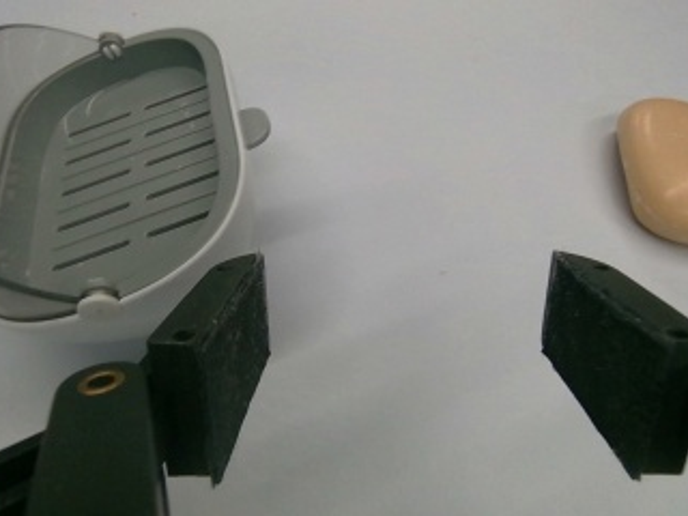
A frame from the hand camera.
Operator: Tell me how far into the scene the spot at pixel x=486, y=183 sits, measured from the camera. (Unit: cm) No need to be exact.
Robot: 22 centimeters or so.
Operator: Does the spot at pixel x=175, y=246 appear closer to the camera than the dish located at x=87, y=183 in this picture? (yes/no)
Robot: Yes
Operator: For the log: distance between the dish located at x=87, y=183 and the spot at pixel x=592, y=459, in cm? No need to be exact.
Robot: roughly 19 centimeters
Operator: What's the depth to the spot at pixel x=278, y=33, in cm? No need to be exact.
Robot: The camera is 29 centimeters from the spot at pixel x=278, y=33.
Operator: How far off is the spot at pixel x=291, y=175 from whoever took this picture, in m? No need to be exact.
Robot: Close to 0.22 meters.
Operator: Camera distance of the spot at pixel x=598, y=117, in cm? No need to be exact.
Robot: It's roughly 26 centimeters from the lens.
